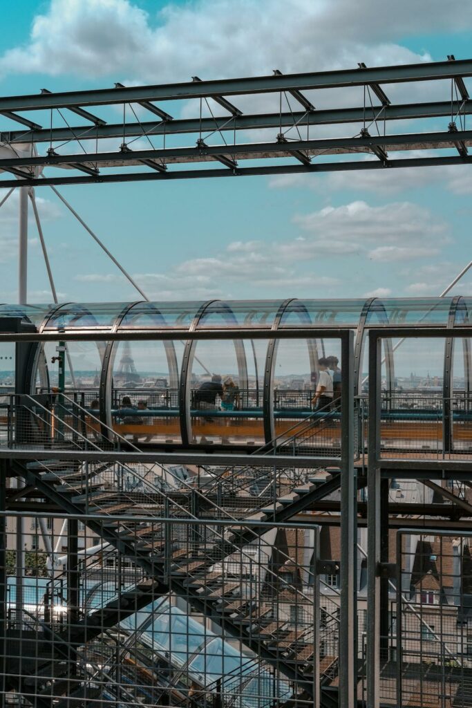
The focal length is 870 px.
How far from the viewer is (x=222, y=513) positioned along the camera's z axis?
14.2 meters

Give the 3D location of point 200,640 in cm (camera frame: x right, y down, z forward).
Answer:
(-67, 547, 1670)

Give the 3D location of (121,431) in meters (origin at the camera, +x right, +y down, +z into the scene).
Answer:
(-2.27, 1.54, 17.30)

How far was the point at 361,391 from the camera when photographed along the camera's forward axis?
16.0 metres

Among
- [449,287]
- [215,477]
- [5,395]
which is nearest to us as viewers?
[5,395]

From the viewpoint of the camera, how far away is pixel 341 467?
349 centimetres

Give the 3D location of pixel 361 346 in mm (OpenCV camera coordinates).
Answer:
(2275, -144, 15820)

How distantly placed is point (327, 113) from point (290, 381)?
5061 millimetres

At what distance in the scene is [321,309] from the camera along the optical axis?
56.0 feet

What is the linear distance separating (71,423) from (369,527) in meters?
13.9

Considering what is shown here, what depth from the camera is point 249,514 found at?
15352 millimetres

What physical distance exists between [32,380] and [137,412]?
7.53ft

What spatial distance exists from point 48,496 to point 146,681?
364cm

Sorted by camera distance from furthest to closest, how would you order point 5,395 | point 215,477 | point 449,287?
point 449,287 → point 215,477 → point 5,395

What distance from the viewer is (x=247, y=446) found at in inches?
650

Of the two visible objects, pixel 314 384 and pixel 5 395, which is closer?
pixel 5 395

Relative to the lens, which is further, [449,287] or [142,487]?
[449,287]

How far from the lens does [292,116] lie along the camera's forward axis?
16.0m

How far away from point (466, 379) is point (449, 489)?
7.93 ft

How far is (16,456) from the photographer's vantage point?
162 inches

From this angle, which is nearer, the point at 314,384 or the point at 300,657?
the point at 300,657

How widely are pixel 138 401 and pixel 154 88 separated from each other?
590 centimetres

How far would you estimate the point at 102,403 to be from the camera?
17453 millimetres
